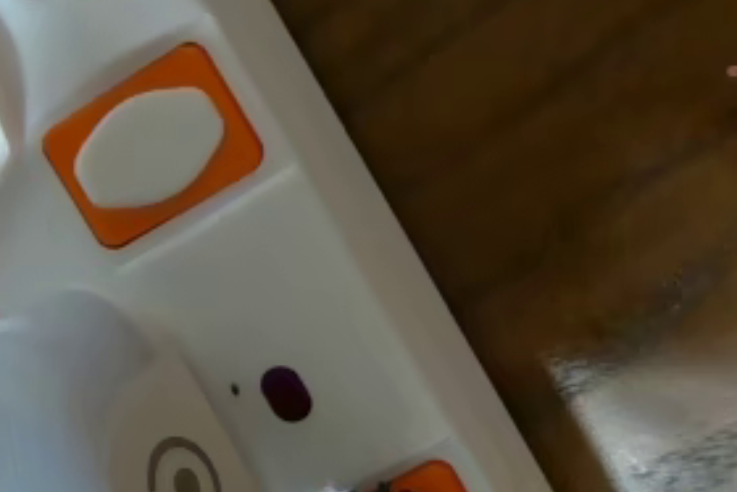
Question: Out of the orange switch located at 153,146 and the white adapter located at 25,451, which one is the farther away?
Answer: My answer is the orange switch.

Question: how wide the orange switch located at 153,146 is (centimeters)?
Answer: I'd put it at 1.5 cm.

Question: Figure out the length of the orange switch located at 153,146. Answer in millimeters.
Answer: Best guess, 22 mm.

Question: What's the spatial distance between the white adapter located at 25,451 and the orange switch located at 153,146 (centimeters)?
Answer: roughly 3.7 cm

